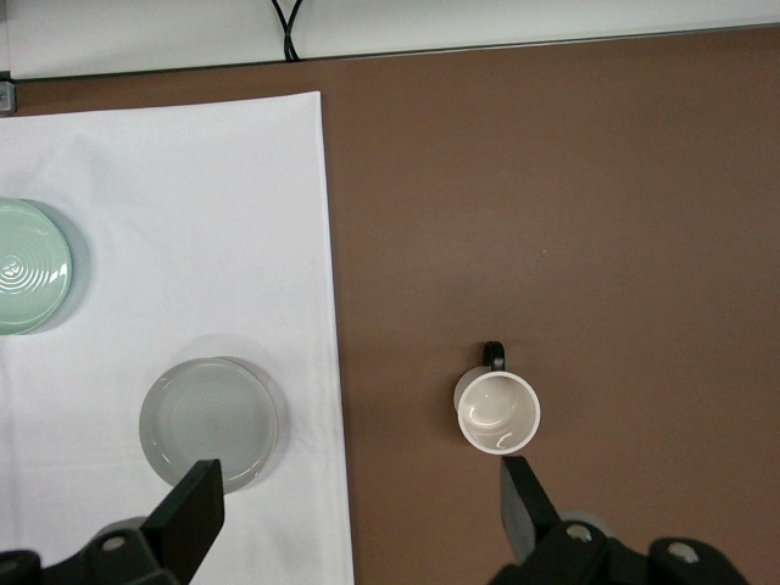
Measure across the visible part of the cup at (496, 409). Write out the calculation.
True size ~ 11.0 cm
Edge pixels: (469, 371), (523, 447)
Size in pixels = sqrt((523 - 469)**2 + (447 - 371)**2) = 93 px
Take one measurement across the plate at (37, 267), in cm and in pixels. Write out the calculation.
True size ~ 15.9 cm
Edge pixels: (35, 209), (35, 326)
Size in pixels = 326 - 209 = 117 px
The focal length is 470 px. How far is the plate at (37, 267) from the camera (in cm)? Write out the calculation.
Distance = focal length * true size / size in pixels = 470 * 15.9 / 117 = 63.9 cm
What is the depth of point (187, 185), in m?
0.643
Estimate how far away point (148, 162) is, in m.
0.645
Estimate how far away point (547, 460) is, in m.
0.629
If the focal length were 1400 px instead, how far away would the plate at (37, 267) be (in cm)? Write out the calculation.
Distance = focal length * true size / size in pixels = 1400 * 15.9 / 117 = 190.3 cm
